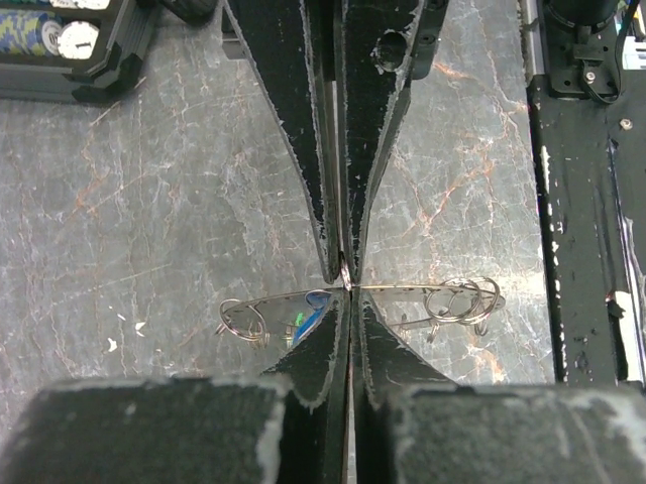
1. From where this photo was taken, how far away is point (319,241) (centimetres)?
14.0 cm
2. From where this photo was taken, how far away is point (441,280) (centimetres)?
35.2 cm
3. From where this photo was taken, how far away is point (142,43) (centimetres)?
42.2 cm
